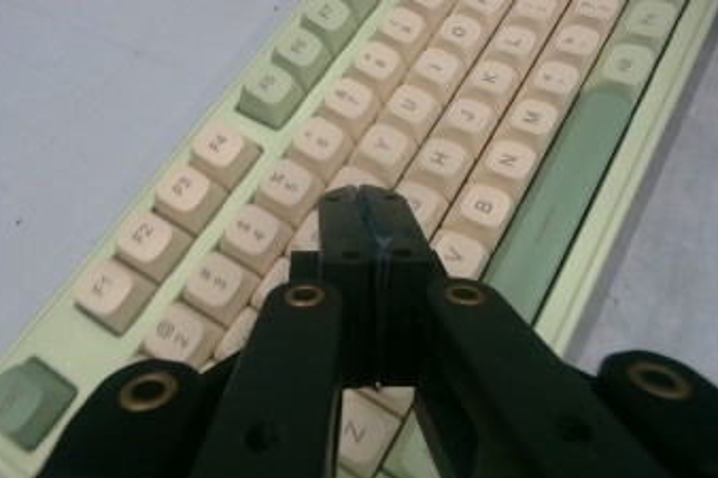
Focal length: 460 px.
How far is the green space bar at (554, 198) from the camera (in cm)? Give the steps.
Actual span ≈ 1.7 cm
Edges: (532, 187), (585, 214)
Apparent span = √((585 − 532)² + (214 − 187)²) = 59 px
Depth = focal length × actual span / apparent span = 460 × 1.7 / 59 = 13.3 cm
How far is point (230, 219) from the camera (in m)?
0.148
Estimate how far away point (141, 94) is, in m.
0.217
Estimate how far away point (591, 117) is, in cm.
15.0
